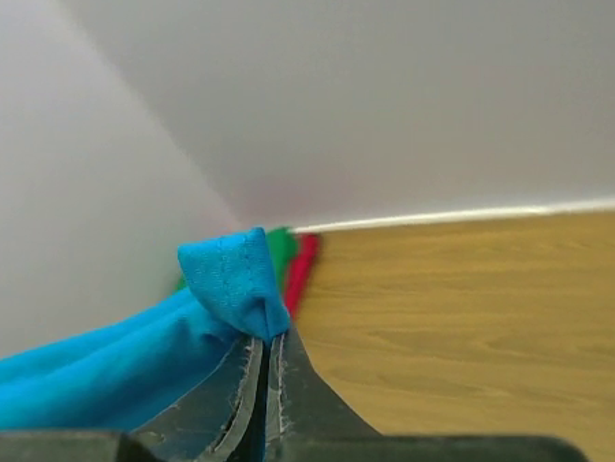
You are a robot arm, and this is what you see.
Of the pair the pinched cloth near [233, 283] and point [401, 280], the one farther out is point [401, 280].
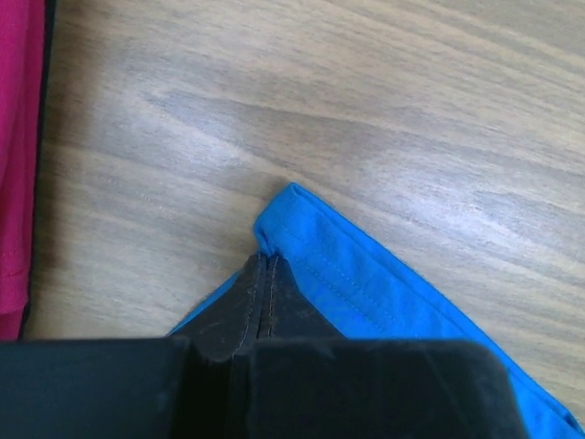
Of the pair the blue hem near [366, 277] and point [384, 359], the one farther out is the blue hem near [366, 277].
